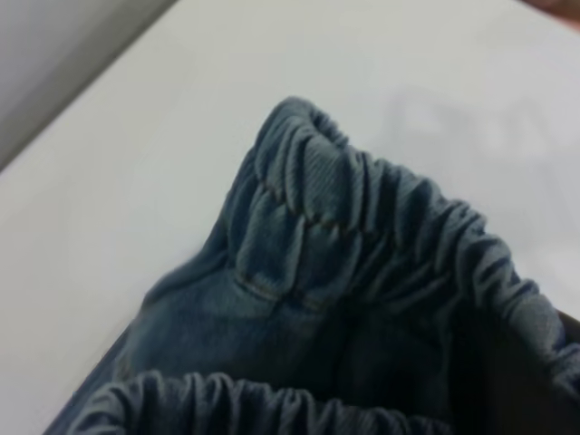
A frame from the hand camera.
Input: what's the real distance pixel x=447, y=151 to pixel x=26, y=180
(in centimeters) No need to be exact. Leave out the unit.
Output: 28
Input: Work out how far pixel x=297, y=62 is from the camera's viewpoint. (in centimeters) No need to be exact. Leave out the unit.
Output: 43
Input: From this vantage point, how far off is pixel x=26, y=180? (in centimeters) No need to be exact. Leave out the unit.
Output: 35
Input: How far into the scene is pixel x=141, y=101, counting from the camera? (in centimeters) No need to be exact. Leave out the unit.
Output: 39
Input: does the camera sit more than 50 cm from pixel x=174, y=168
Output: No
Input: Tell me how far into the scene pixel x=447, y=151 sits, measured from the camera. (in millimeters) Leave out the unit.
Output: 397
